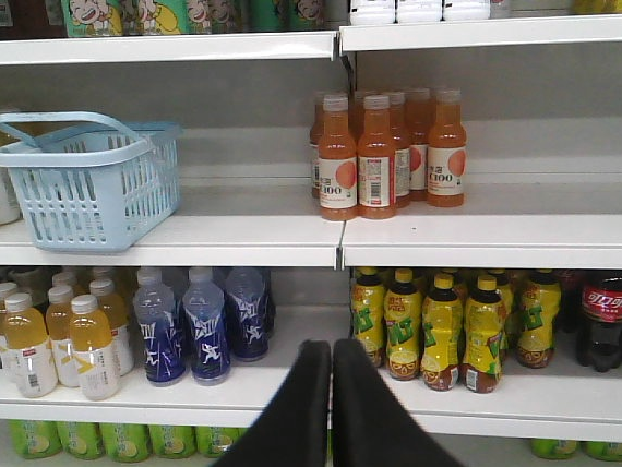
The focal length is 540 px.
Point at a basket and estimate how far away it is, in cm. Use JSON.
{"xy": [94, 182], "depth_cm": 75.1}
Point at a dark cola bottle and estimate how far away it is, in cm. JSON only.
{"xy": [608, 289], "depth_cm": 92.6}
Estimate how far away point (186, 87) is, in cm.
109.3
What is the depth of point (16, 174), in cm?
76.1
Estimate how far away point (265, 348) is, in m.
1.077
